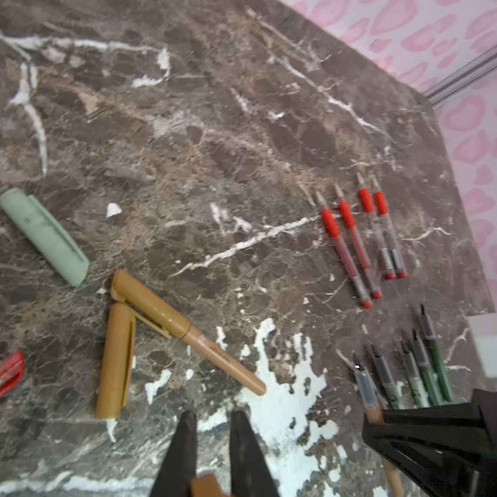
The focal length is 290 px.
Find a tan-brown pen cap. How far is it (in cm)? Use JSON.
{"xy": [117, 361], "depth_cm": 16.6}
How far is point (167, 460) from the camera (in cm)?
7.3
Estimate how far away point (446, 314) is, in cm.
45.1
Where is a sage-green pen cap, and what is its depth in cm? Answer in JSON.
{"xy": [24, 209], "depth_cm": 15.7}
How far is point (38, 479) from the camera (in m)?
0.144
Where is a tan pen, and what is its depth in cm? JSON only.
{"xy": [128, 290], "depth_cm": 17.8}
